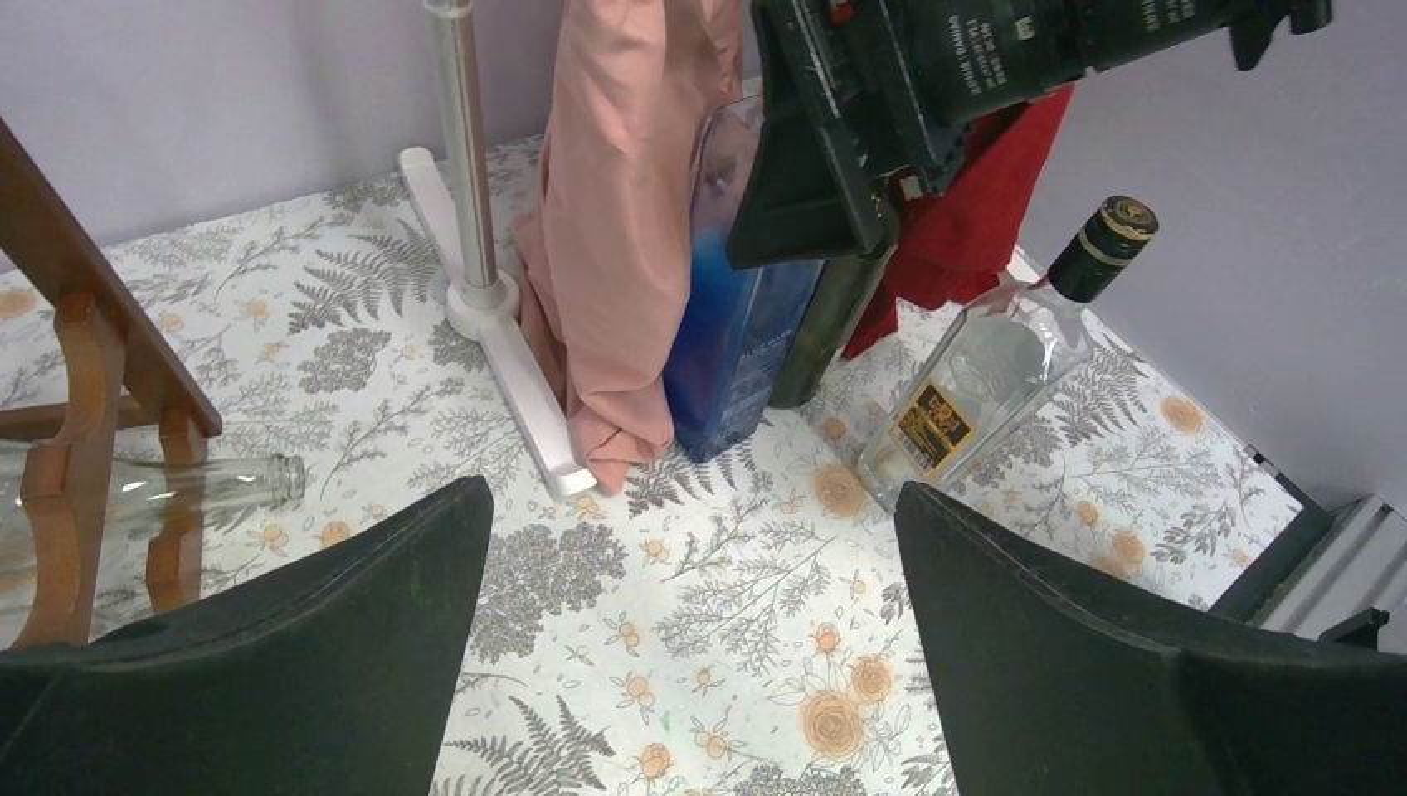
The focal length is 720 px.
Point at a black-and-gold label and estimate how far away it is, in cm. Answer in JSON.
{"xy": [929, 430], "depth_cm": 47.5}
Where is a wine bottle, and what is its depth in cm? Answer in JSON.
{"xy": [1012, 347], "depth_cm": 40.6}
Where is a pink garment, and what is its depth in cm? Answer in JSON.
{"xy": [647, 73], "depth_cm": 27.2}
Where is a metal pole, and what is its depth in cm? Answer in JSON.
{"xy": [472, 203], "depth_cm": 47.8}
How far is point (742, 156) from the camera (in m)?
0.36
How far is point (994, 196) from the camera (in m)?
0.43
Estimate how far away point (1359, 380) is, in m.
0.63
